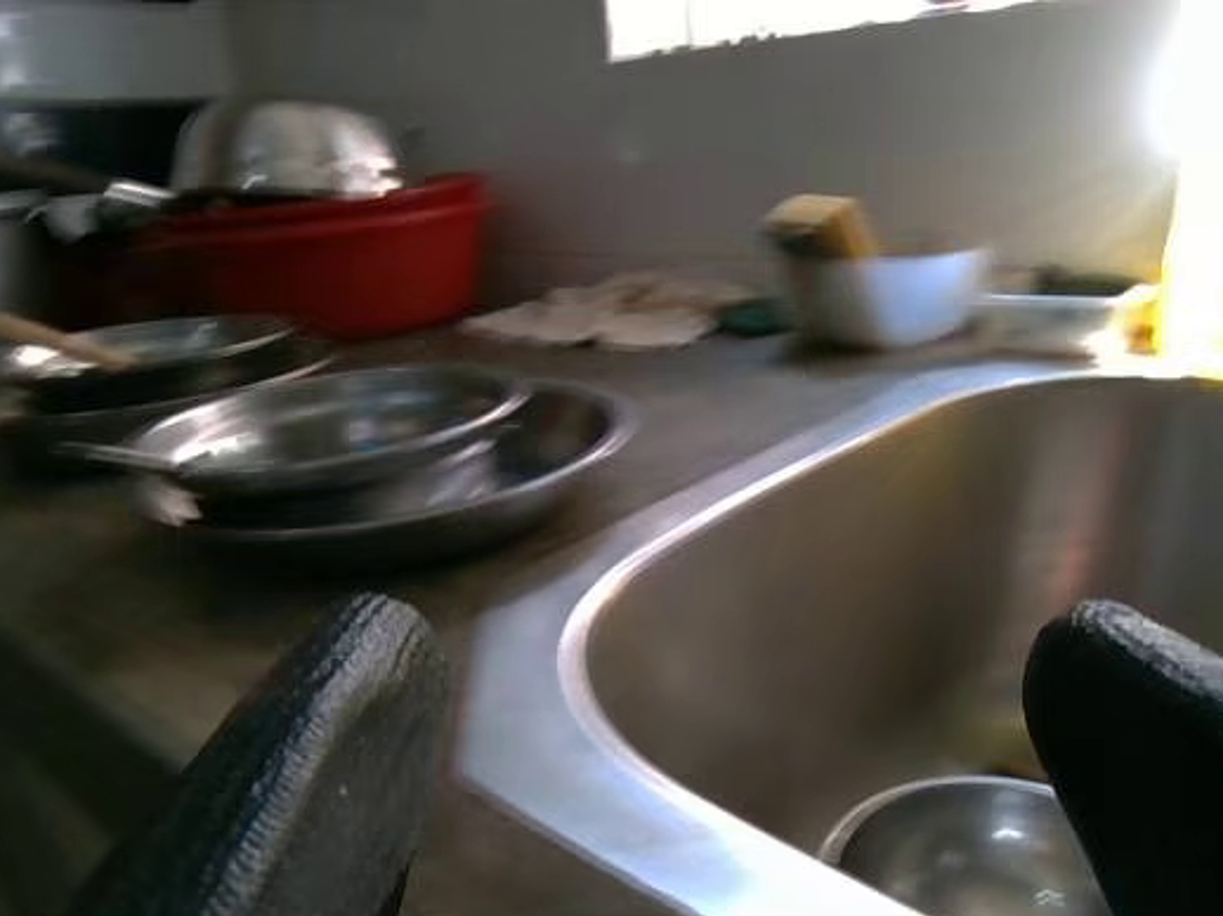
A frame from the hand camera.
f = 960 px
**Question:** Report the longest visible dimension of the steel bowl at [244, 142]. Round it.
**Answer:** approx. 18 centimetres

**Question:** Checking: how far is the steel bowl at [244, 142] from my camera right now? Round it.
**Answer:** approx. 76 centimetres

